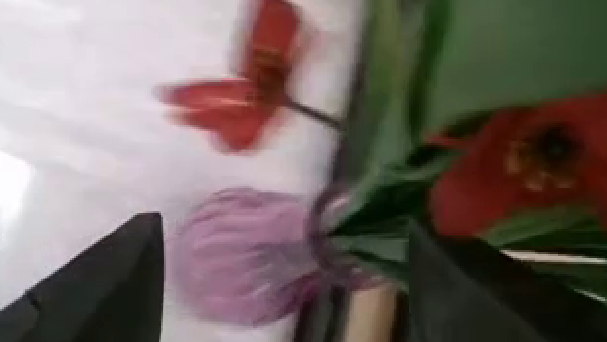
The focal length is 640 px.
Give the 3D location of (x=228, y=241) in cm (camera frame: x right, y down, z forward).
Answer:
(-4.1, 3.8, 33.9)

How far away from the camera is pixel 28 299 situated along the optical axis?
0.228 feet

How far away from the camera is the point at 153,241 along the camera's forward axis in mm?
92

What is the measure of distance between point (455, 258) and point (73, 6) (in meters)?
0.30

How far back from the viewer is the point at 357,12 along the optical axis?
0.40 metres

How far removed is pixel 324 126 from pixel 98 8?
0.15 meters

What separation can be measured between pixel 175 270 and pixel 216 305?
1.12 inches

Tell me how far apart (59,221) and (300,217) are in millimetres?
130

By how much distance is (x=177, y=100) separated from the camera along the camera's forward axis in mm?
344

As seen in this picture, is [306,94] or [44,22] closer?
[44,22]

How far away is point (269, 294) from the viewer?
34.2 cm

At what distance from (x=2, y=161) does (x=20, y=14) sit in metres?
0.08

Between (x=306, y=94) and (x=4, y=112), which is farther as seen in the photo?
(x=306, y=94)

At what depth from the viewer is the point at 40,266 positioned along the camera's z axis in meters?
0.30

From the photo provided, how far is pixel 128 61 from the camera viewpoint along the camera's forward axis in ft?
1.10

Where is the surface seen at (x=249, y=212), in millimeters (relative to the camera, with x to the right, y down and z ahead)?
(-30, 22, 347)

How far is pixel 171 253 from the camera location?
0.33 meters

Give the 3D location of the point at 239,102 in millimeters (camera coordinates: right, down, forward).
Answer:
(-37, -39, 358)

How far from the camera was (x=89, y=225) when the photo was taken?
1.028 ft

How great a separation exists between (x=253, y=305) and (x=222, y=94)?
0.12 m
